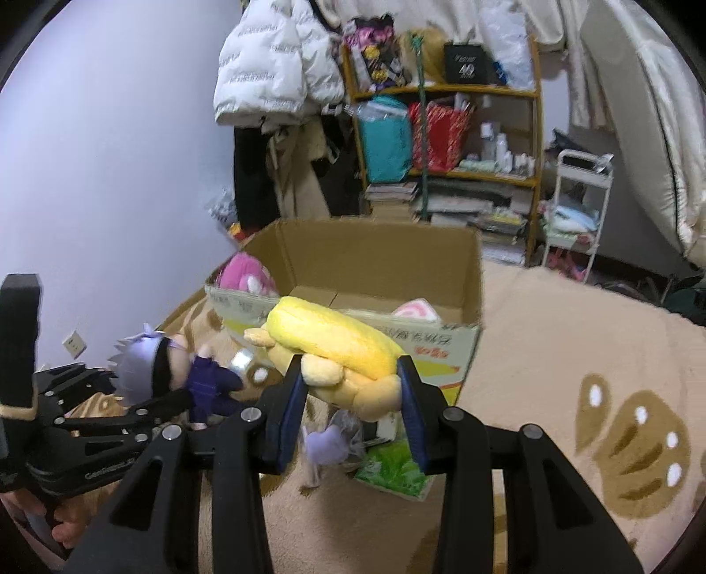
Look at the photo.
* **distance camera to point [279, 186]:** 1.019 m
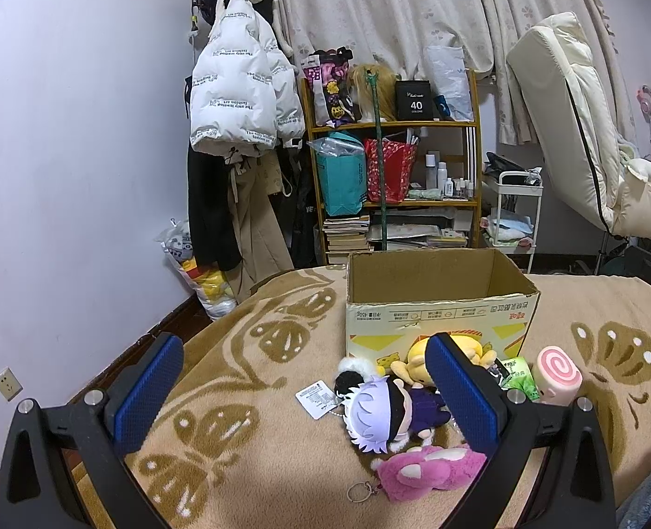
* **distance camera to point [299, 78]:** 0.975 m
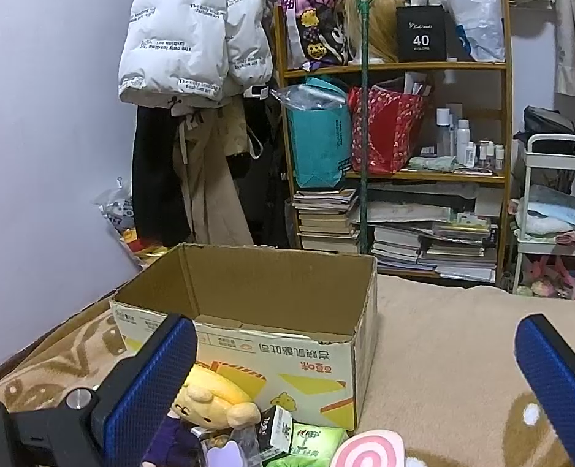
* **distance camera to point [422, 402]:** 0.326 m
